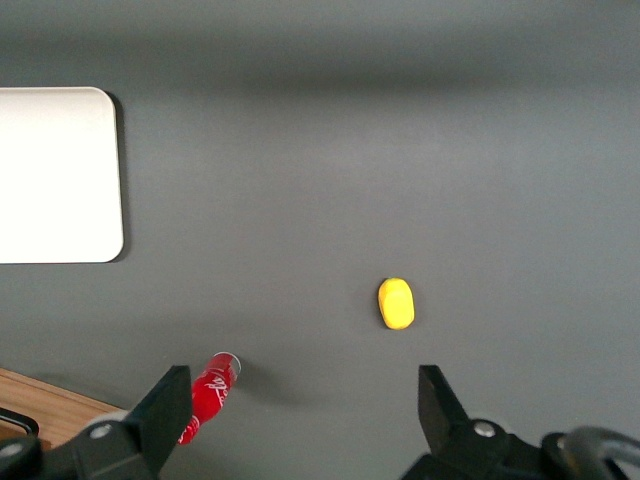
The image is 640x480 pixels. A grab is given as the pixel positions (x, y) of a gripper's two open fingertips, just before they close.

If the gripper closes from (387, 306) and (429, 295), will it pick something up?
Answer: No

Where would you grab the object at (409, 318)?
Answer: [[371, 305], [415, 296]]

